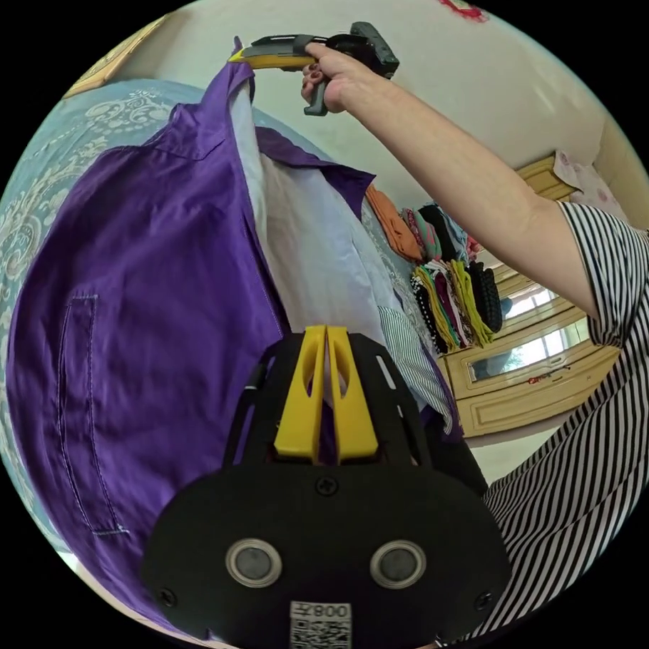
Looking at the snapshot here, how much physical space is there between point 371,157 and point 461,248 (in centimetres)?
86.5

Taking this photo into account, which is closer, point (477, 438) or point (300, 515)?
point (300, 515)

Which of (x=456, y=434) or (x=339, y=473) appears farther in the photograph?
(x=456, y=434)

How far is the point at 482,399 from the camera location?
155.7 centimetres

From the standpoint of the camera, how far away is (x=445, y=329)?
0.864m

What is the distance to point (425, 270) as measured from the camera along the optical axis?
0.948 metres

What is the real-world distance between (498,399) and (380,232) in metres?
1.929

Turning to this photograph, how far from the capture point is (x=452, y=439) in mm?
398

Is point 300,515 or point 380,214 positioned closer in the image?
point 300,515

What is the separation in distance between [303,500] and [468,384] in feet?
7.458

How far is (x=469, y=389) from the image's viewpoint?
1.666 metres

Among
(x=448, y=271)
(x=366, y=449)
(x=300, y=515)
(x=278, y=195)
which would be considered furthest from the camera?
(x=448, y=271)

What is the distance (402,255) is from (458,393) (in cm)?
161.9

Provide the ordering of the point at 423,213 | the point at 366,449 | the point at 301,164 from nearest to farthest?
the point at 366,449 → the point at 301,164 → the point at 423,213

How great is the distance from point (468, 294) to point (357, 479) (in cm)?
104.4

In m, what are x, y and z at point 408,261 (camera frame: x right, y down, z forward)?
(0.510, -0.389, 1.137)

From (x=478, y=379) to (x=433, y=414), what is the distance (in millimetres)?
1723

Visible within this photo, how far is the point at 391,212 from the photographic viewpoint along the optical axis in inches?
41.16

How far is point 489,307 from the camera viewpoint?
1.066 metres

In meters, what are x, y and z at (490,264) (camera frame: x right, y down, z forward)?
(1.512, -0.572, 1.425)

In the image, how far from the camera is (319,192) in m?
0.495

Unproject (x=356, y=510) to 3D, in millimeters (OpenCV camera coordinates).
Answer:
(9, 49, 38)

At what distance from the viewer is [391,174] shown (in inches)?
45.28
